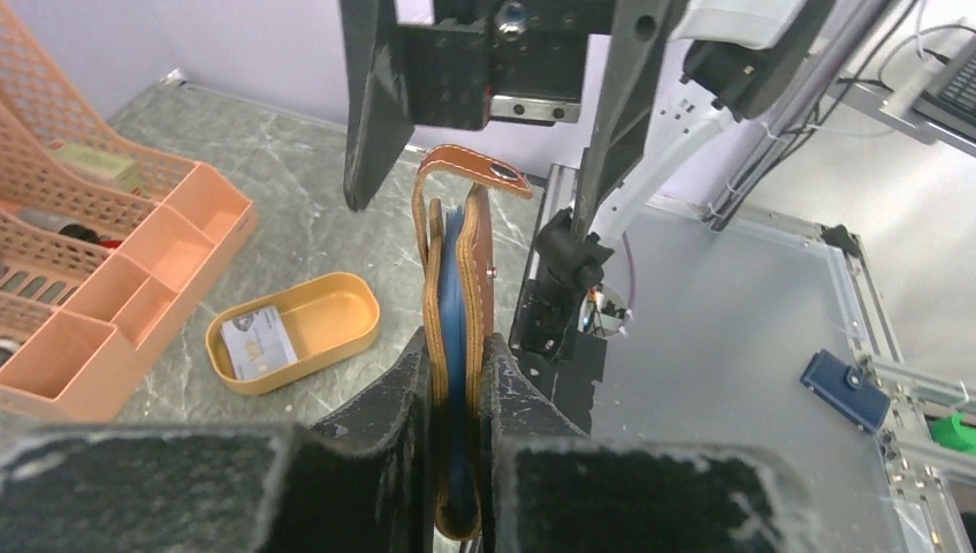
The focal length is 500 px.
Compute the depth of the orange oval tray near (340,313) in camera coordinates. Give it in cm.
About 63.3 cm.
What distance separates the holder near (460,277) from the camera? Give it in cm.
Roughly 12.5 cm.
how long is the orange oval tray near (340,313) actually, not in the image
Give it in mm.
Around 195 mm long.
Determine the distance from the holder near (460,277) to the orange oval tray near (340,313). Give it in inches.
Estimated: 21.3 in.
